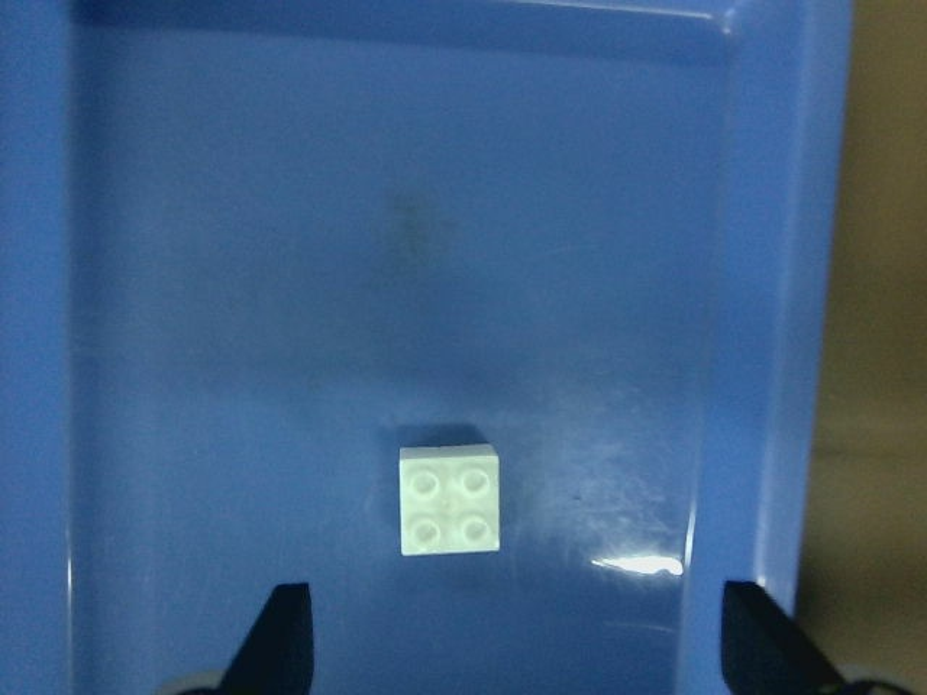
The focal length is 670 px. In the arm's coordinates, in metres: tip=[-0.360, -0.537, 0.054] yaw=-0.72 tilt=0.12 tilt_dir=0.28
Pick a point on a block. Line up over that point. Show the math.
Block: at (449, 484)
Spot straight below the gripper: (495, 523)
Offset right in the image ≈ -0.015 m
Offset up in the image ≈ 0.013 m
Image right, in the arm's axes = (cos(yaw), sin(yaw)) = (cos(-0.72), sin(-0.72)) = (0.752, -0.659)
Image up, in the arm's axes = (-sin(yaw), cos(yaw)) = (0.659, 0.752)
Move = offset right * image right + offset up * image up = -0.015 * (0.752, -0.659) + 0.013 * (0.659, 0.752) = (-0.003, 0.020) m
Goal = tip + move = (-0.360, -0.537) + (-0.003, 0.020) = (-0.363, -0.517) m
Distance to move = sqrt((-0.003)^2 + 0.020^2) = 0.02022 m
Lined up before the move (within 0.02 m)? 0.02022 >= 0.02, so no
